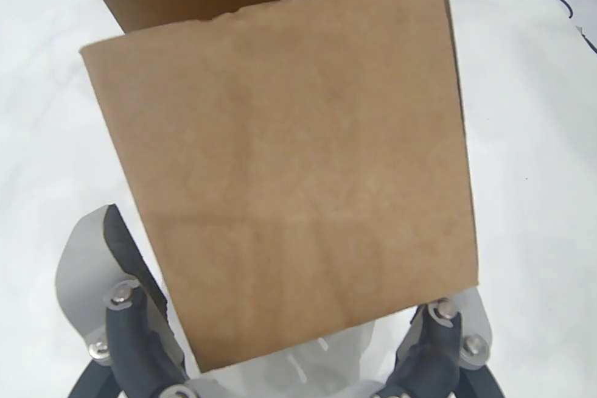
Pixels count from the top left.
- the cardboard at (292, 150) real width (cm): 8
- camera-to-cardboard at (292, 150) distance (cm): 6
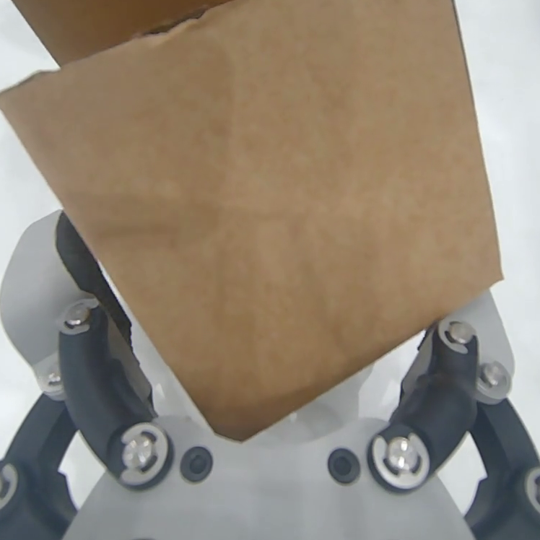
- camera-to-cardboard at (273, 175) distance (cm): 7
